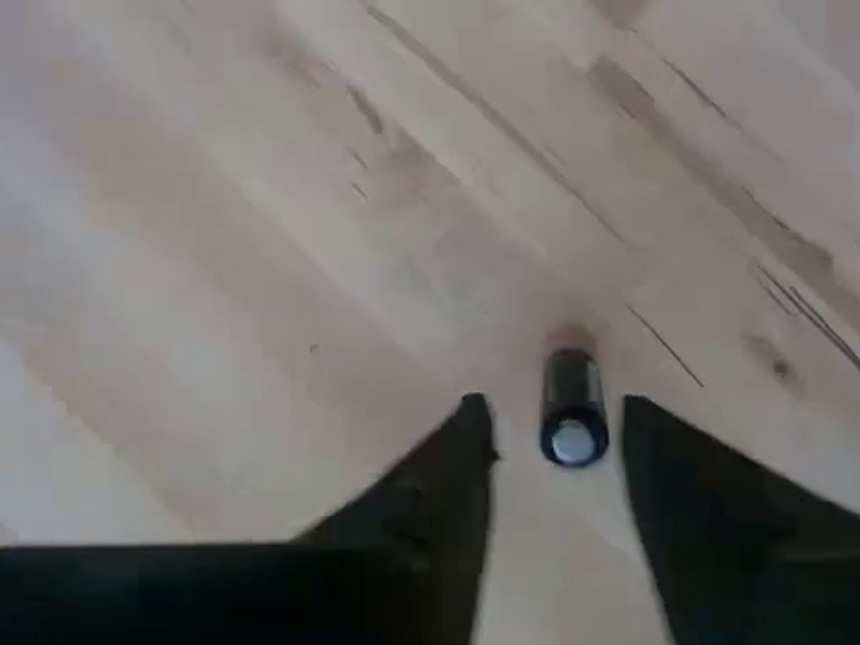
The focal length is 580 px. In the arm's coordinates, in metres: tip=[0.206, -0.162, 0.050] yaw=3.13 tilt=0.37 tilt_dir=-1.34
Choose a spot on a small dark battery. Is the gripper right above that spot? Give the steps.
Small dark battery: pixel (576, 438)
Going straight down, the gripper lands at: (562, 419)
Gap right in the image ≈ 0.002 m
Gap up in the image ≈ 0.000 m
Image right, in the arm's axes = (cos(yaw), sin(yaw)) = (cos(3.13), sin(3.13)) = (-1.000, 0.012)
Image up, in the arm's axes = (-sin(yaw), cos(yaw)) = (-0.012, -1.000)
Move = gap right * image right + gap up * image up = 0.002 * (-1.000, 0.012) + 0.000 * (-0.012, -1.000) = (-0.002, 0.000) m
New position = tip + move = (0.206, -0.162) + (-0.002, 0.000) = (0.204, -0.162) m
Length of the move = sqrt((-0.002)^2 + 0.000^2) = 0.002 m
Lined up (within 0.02 m)? 0.002 < 0.02, so yes
